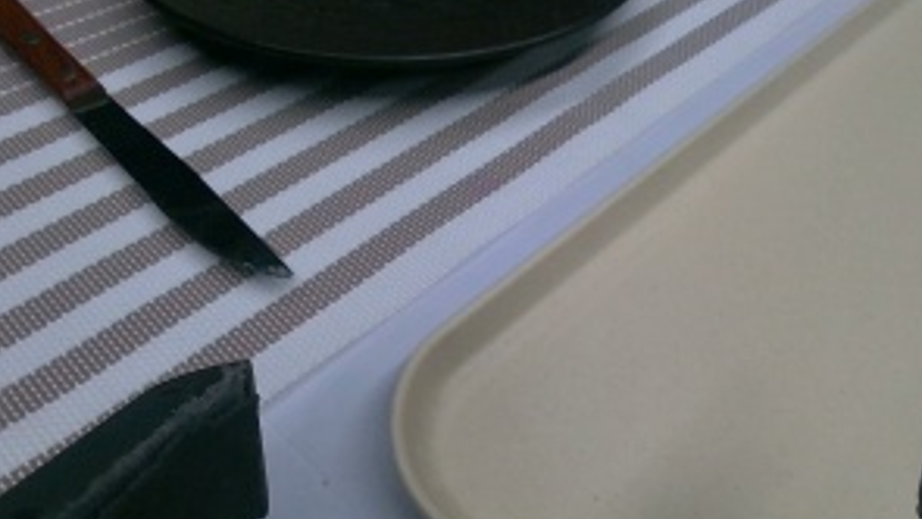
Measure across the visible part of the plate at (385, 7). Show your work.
Actual span ~ 14.1 cm
Edges: (173, 17), (601, 17)
Apparent span = 601 - 173 = 428 px
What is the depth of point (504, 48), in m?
0.218
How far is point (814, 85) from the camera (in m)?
0.255
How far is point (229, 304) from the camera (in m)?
0.181
